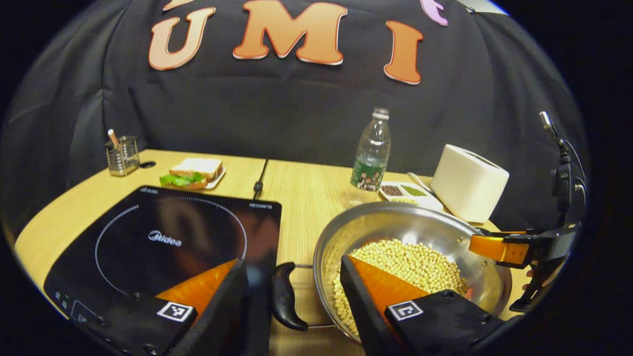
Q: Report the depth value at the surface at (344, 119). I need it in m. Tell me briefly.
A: About 0.579 m from the camera.
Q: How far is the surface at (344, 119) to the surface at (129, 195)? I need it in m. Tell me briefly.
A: Best guess: 0.593 m.
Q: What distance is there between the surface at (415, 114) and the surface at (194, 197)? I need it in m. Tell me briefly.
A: 0.641 m
